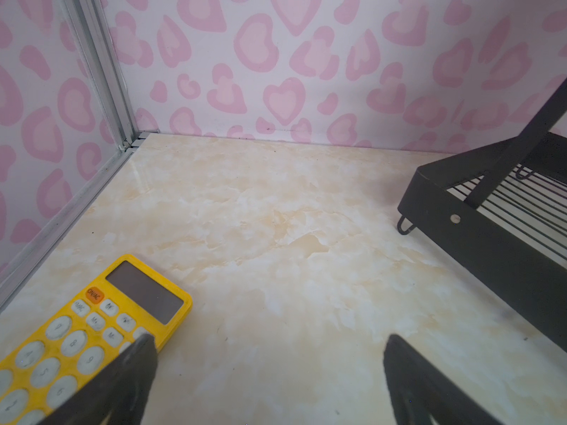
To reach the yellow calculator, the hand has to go left.
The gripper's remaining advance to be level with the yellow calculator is 8.0 cm.
